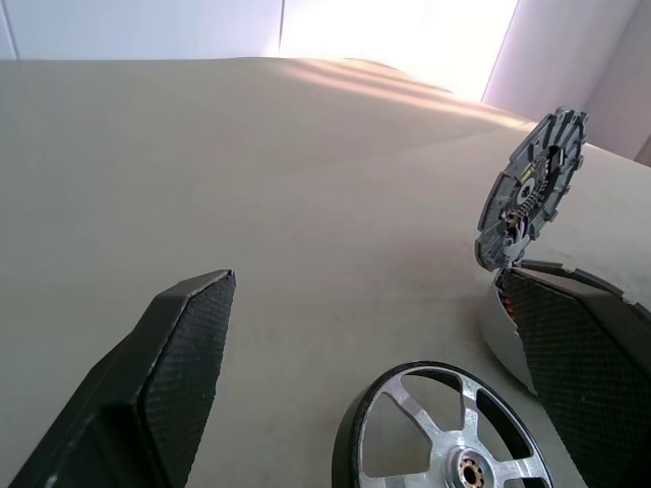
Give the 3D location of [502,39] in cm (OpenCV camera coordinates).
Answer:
(43.7, -51.9, 98.5)

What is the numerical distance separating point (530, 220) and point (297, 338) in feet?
0.470

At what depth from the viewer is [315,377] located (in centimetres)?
17.8

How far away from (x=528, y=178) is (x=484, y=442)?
12.4 centimetres

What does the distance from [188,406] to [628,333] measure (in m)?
0.076

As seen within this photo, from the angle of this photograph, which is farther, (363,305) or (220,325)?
(363,305)

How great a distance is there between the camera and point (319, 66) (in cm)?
74.6

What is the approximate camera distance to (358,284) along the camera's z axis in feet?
0.792

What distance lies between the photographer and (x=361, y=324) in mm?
215

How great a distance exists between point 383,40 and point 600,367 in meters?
0.889

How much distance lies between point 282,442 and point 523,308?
9.2 centimetres

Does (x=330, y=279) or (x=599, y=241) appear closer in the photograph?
(x=330, y=279)

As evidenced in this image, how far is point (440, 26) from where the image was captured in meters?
0.882

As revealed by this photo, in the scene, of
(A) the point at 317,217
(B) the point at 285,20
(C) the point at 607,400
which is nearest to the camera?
(C) the point at 607,400

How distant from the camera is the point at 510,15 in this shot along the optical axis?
955 mm

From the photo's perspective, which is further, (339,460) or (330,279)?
(330,279)

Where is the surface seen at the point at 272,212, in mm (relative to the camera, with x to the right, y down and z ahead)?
(-40, -25, 289)

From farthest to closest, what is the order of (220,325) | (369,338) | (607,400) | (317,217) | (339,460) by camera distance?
(317,217) > (369,338) > (339,460) > (220,325) > (607,400)

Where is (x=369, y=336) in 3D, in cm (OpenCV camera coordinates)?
(2.2, 4.6, 21.0)

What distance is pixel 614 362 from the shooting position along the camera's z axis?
6.3 cm

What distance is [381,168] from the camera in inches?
15.51

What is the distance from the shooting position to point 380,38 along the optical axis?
0.821 meters

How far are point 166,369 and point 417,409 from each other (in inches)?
4.03
